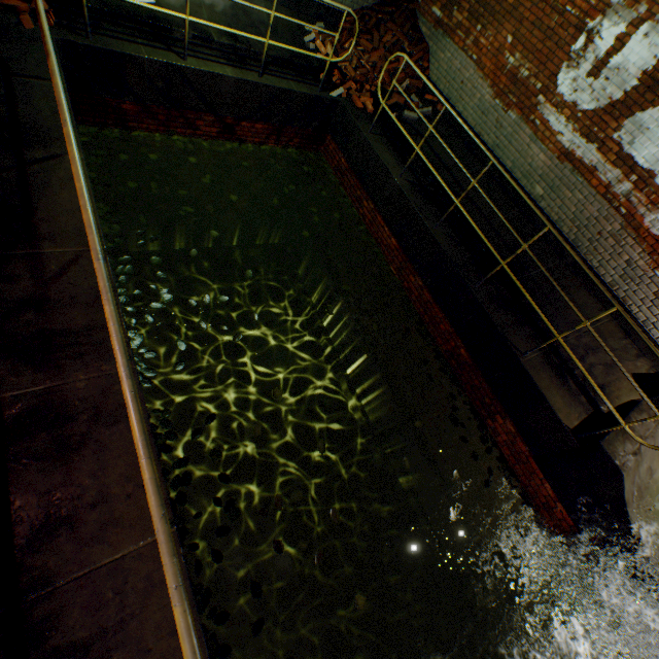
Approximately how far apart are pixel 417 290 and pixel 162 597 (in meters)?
5.46

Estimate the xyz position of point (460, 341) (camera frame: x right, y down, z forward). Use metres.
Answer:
(2.20, 0.20, 5.52)

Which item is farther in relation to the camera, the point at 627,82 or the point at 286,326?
the point at 286,326

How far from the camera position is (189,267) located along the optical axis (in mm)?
8680

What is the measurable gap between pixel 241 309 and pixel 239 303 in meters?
0.19

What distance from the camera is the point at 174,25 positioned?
5.39 m

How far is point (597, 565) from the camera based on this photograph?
14.7 ft

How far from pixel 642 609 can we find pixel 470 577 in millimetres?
3082

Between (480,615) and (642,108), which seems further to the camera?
(480,615)

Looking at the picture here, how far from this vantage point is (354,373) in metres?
8.35

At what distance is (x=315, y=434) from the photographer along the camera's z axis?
320 inches

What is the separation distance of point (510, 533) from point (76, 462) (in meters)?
6.30

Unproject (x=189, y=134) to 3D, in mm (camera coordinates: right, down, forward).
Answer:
(-2592, -3625, 6121)

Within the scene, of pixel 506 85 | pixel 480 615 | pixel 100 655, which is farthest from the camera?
pixel 480 615

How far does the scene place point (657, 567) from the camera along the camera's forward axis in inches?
154

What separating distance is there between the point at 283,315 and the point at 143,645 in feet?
25.4

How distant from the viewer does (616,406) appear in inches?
193

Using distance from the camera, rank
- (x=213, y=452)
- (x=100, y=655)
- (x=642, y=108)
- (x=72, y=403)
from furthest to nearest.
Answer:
(x=642, y=108)
(x=213, y=452)
(x=72, y=403)
(x=100, y=655)

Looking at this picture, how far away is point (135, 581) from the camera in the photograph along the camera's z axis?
2057mm

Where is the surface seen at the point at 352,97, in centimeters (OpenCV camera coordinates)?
(48, -486, 689)

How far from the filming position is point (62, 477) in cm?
216

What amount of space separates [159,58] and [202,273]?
475 cm

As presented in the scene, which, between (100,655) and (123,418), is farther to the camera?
(123,418)
